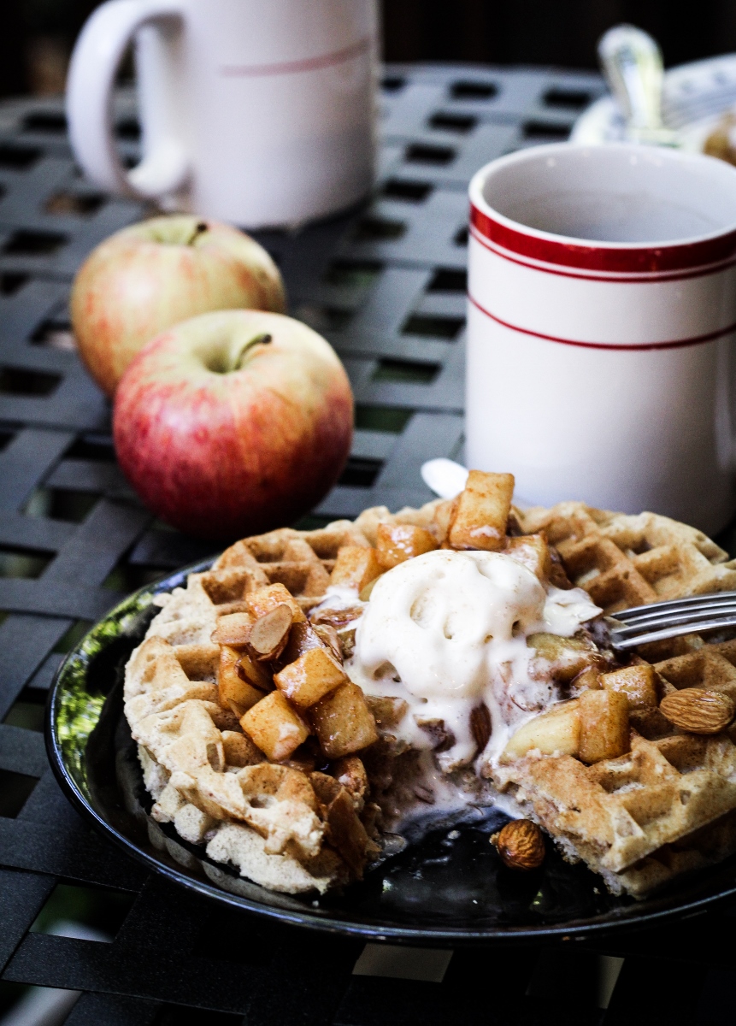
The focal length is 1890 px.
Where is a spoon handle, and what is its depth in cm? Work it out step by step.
Position in the image: (633, 75)
Edges: (619, 25), (650, 130)
Apparent size = √((650 − 619)² + (130 − 25)²) = 109 px
Physical size ≈ 4.6 cm
Depth = focal length × physical size ÷ apparent size = 1890 × 4.6 ÷ 109 = 79.8 cm
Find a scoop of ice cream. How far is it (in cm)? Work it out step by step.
Position in the image: (461, 639)
Edges: (354, 678), (585, 596)
Apparent size = √((585 − 354)² + (678 − 596)²) = 245 px
Physical size ≈ 6.5 cm
Depth = focal length × physical size ÷ apparent size = 1890 × 6.5 ÷ 245 = 50.1 cm
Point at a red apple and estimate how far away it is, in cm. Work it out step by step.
Position in the image: (234, 422)
Edges: (121, 466), (346, 380)
Apparent size = √((346 − 121)² + (466 − 380)²) = 241 px
Physical size ≈ 7.8 cm
Depth = focal length × physical size ÷ apparent size = 1890 × 7.8 ÷ 241 = 61.2 cm
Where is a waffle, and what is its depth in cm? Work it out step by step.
Position in the image: (214, 737)
Edges: (226, 552), (244, 875)
Apparent size = √((244 − 226)² + (875 − 552)²) = 324 px
Physical size ≈ 8.4 cm
Depth = focal length × physical size ÷ apparent size = 1890 × 8.4 ÷ 324 = 49.0 cm
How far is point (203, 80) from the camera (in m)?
0.743
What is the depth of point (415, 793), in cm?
49.7
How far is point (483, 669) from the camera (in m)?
0.498
